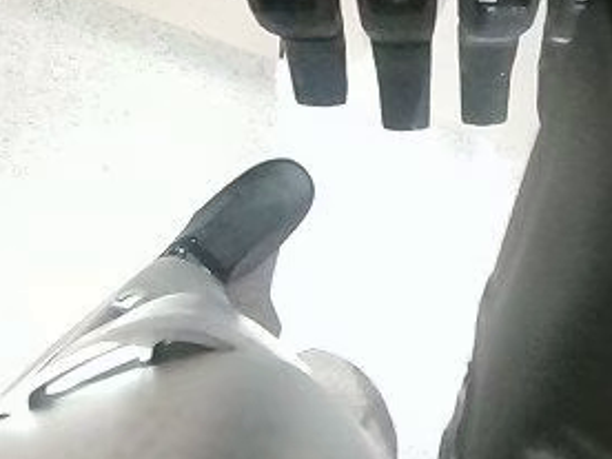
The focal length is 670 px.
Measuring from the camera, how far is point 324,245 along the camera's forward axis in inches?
26.74

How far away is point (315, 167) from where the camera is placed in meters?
0.675

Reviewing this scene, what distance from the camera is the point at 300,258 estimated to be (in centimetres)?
67.7

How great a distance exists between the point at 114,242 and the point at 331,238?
7.35 inches

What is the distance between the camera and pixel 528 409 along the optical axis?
2.69 inches

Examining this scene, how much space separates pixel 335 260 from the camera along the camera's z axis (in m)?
0.681

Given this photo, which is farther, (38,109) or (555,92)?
(38,109)

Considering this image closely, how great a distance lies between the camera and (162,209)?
0.658 meters

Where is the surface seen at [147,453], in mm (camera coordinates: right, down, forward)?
(-29, 43, 149)

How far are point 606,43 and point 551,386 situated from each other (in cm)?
3.4

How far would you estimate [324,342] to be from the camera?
68.3cm

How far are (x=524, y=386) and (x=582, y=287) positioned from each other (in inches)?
0.66

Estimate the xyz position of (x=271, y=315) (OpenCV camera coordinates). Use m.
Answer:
(-0.028, 0.080, 0.670)

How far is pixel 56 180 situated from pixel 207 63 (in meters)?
0.160

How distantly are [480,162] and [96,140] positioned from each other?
355 millimetres

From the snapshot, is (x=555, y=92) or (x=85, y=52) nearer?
(x=555, y=92)

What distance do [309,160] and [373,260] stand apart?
11.7 centimetres

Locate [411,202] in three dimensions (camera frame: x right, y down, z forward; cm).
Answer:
(10.5, -2.6, 68.2)

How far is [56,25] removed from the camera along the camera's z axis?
0.648 m

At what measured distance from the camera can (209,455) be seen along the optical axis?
0.144 metres
